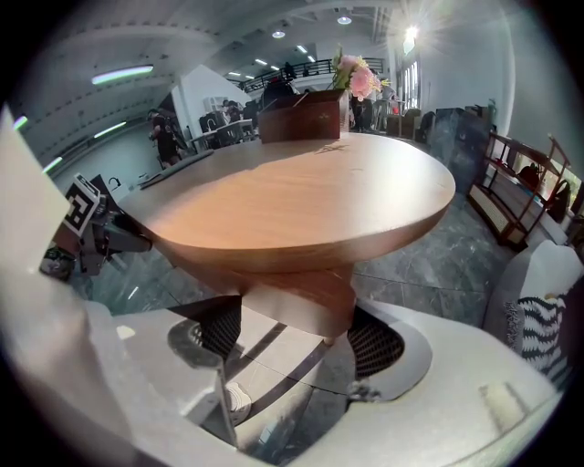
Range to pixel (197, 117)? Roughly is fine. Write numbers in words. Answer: two thousand five hundred ninety-one millimetres
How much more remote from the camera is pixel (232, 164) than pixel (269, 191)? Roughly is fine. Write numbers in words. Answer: eighty millimetres
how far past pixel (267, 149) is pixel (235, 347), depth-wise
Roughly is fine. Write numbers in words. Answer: one hundred eighty-two millimetres
